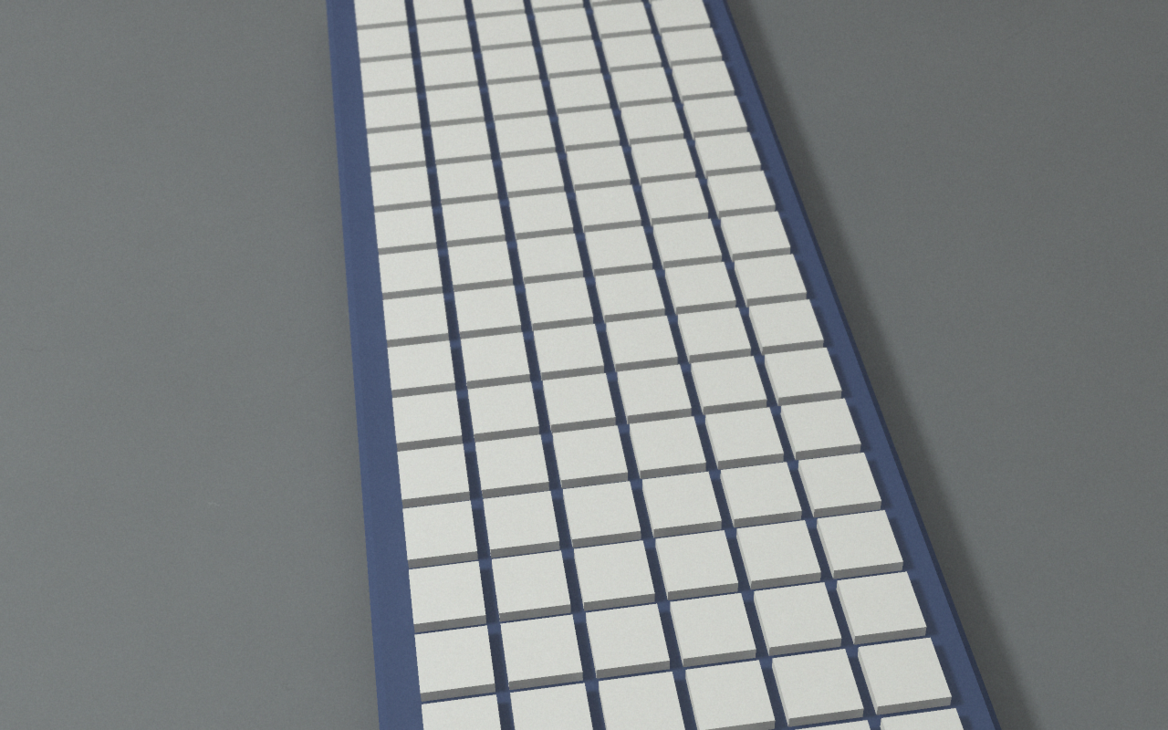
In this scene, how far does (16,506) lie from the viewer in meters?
0.456

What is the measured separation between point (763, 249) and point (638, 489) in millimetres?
93

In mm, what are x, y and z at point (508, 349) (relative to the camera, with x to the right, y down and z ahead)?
(-19, -4, 469)

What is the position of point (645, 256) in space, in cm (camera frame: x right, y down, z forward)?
(1.7, -2.9, 49.5)

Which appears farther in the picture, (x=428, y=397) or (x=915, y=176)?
(x=915, y=176)

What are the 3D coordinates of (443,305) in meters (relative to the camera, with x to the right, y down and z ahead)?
(-0.037, -0.016, 0.482)

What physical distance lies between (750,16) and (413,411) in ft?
0.744

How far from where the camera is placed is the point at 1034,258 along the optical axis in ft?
1.694

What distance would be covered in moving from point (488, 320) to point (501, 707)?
0.122 m

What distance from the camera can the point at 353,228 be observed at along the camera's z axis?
1.679ft

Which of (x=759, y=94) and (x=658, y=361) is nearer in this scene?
(x=658, y=361)

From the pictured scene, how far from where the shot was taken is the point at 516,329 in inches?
18.77

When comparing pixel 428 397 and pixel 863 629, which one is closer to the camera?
pixel 863 629

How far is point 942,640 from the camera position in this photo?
40.0 cm

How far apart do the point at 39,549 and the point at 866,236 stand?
0.243 m

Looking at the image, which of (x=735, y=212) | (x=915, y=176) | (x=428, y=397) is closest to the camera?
(x=428, y=397)

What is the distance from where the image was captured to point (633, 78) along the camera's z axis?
21.95 inches

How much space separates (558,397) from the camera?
0.455m

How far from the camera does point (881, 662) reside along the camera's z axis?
0.393 metres

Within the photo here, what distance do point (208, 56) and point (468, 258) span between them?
16.0cm

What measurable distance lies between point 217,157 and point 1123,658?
30.7cm

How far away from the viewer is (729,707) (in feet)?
1.262

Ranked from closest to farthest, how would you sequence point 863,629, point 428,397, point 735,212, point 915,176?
point 863,629
point 428,397
point 735,212
point 915,176
